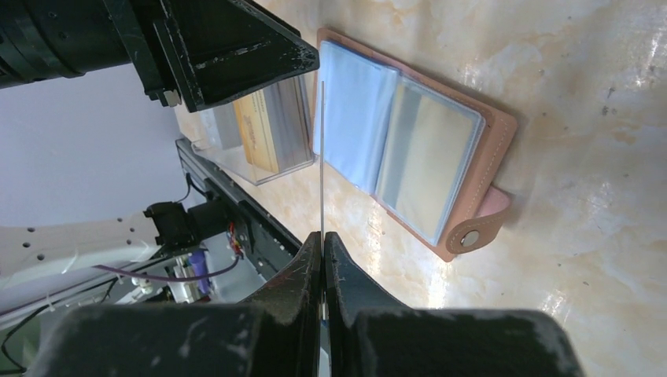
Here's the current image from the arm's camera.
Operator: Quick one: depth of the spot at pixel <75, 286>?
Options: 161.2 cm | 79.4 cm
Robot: 79.4 cm
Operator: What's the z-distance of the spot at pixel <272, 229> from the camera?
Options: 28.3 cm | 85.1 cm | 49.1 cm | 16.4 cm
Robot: 49.1 cm
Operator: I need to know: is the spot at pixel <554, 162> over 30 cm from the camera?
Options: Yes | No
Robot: No
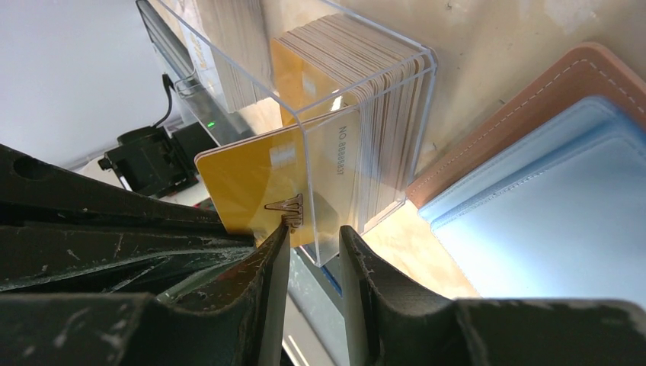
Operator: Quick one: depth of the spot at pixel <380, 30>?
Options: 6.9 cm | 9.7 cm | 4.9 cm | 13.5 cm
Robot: 13.5 cm
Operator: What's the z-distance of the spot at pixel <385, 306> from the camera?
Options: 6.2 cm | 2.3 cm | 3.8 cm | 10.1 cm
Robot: 6.2 cm
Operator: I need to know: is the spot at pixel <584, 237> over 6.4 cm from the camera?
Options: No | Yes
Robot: Yes
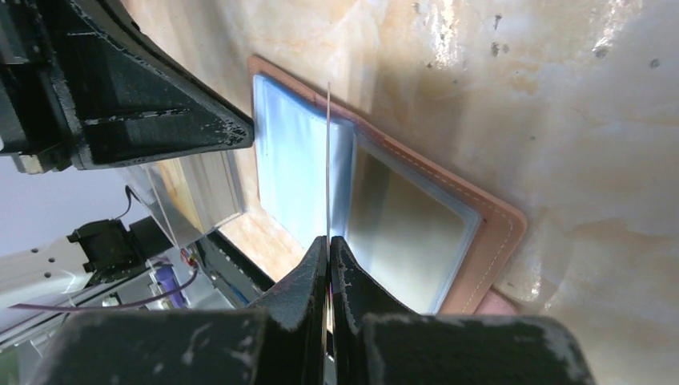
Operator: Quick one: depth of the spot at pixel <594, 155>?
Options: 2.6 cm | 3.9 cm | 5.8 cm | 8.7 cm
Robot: 8.7 cm
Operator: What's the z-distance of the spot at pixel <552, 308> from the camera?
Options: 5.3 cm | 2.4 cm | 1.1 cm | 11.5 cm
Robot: 11.5 cm
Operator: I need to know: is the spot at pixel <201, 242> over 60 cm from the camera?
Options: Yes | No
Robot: No
